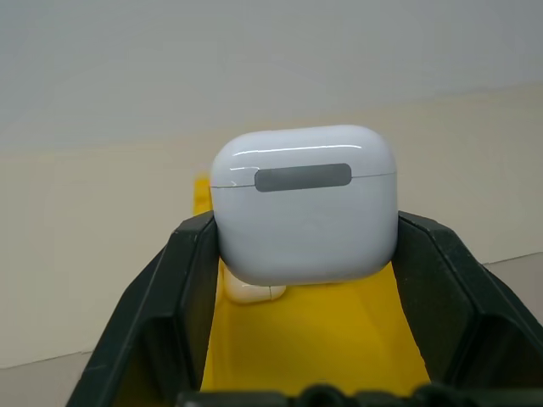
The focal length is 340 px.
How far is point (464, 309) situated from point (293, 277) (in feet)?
0.134

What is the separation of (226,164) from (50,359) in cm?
18.9

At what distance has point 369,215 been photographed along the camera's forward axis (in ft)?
0.270

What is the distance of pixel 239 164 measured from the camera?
0.082m

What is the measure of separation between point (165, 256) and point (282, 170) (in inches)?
1.32

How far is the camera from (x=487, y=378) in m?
0.062

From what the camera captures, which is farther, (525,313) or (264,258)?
(264,258)

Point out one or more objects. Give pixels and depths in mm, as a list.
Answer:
- closed white case [303,208]: 83 mm

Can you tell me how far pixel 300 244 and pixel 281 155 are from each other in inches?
0.92

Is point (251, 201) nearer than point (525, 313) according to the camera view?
No

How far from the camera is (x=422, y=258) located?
0.246 ft

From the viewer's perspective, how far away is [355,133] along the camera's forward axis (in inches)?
3.29

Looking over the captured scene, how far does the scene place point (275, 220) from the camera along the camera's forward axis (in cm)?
8.6

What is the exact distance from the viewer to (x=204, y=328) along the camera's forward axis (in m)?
0.080

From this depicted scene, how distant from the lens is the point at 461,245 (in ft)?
0.236

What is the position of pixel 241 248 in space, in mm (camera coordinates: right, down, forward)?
(-8, 12, 89)

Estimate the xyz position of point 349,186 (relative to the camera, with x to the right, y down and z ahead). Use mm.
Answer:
(19, -4, 82)
